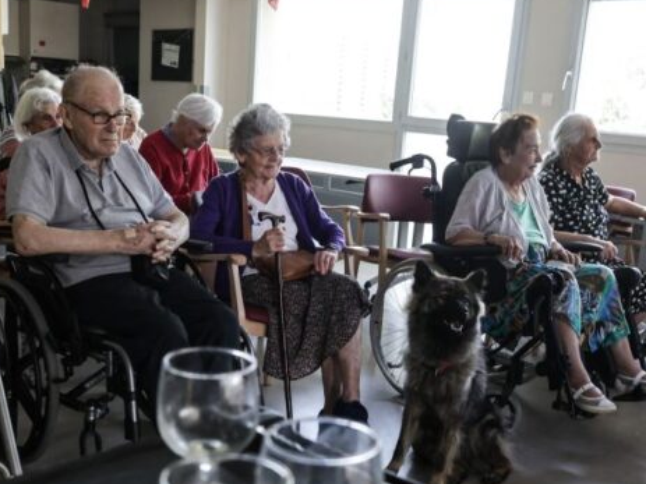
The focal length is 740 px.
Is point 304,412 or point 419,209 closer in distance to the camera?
point 304,412

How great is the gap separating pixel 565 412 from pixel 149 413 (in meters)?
1.86

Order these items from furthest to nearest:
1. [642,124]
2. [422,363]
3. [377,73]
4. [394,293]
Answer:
1. [377,73]
2. [642,124]
3. [394,293]
4. [422,363]

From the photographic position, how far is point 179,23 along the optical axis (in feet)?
27.9

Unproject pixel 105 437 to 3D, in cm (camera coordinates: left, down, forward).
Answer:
(79, 71, 260)

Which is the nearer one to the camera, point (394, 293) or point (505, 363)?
point (505, 363)

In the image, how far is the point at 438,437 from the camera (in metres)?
2.47

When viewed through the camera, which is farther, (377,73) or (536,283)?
(377,73)

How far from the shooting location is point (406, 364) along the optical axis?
2.43 metres

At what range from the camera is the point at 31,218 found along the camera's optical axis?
2.11 m

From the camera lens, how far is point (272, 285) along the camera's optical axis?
2.64 m

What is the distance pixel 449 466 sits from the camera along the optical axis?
2.41 meters

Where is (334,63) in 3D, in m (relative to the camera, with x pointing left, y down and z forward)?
(-0.11, -1.90, 7.93)

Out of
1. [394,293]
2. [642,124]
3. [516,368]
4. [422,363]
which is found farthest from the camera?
[642,124]

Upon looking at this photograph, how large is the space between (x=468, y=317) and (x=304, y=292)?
2.02ft

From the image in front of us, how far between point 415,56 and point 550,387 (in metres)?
4.65

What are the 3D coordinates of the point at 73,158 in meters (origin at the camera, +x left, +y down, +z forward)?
(0.78, -0.26, 2.24)

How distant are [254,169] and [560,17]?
4.24 meters

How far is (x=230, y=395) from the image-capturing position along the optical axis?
82 centimetres

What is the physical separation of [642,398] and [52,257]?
2654mm

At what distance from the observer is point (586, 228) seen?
12.2 feet

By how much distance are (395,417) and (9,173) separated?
175 centimetres

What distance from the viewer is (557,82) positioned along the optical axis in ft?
20.1
